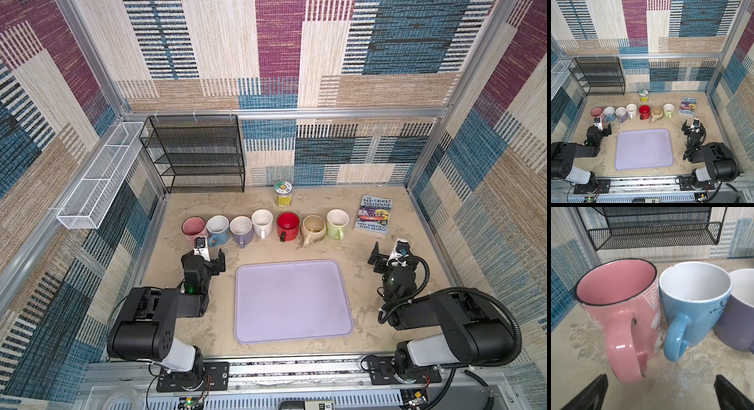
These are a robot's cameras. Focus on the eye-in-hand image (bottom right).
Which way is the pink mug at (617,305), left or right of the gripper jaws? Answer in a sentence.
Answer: Measured against the claw, the pink mug at (617,305) lies left.
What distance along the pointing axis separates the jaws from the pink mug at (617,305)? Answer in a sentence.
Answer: In the gripper's forward direction, the gap from the tips to the pink mug at (617,305) measures 20 mm.
